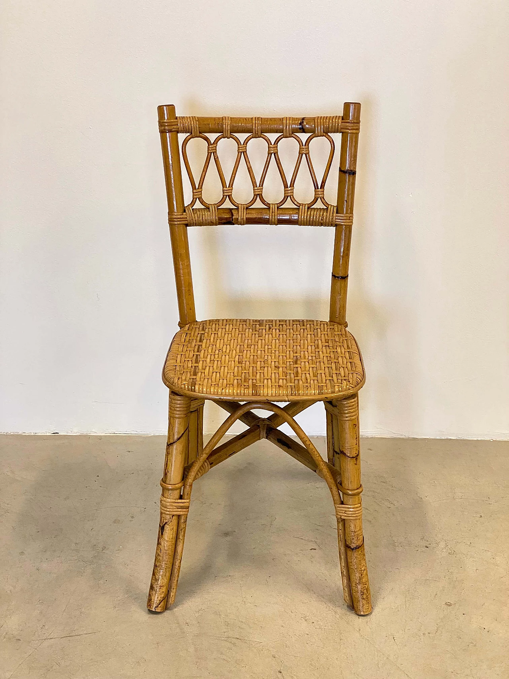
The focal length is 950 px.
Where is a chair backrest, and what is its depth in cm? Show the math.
Pixel: (263, 208)
Opposite edges: (168, 184), (353, 192)
Apparent size = √((353 − 168)² + (192 − 184)²) = 185 px
Actual size ≈ 38.9 cm
Depth = focal length × actual size ÷ apparent size = 950 × 38.9 ÷ 185 = 199.8 cm
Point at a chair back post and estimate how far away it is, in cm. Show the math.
Pixel: (343, 210)
Opposite edges: (337, 321), (351, 104)
Apparent size = √((351 − 337)² + (321 − 104)²) = 217 px
Actual size ≈ 45.6 cm
Depth = focal length × actual size ÷ apparent size = 950 × 45.6 ÷ 217 = 199.6 cm
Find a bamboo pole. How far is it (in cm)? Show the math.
Pixel: (171, 493)
Opposite edges: (159, 611), (181, 396)
Apparent size = √((181 − 159)² + (611 − 396)²) = 216 px
Actual size ≈ 42.3 cm
Depth = focal length × actual size ÷ apparent size = 950 × 42.3 ÷ 216 = 186.0 cm
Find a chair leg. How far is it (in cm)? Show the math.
Pixel: (354, 498)
Opposite edges: (347, 398), (360, 613)
Apparent size = √((360 − 347)² + (613 − 398)²) = 215 px
Actual size ≈ 42.1 cm
Depth = focal length × actual size ÷ apparent size = 950 × 42.1 ÷ 215 = 186.0 cm
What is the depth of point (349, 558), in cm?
188.1
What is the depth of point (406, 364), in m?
2.410
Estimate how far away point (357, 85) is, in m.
2.154
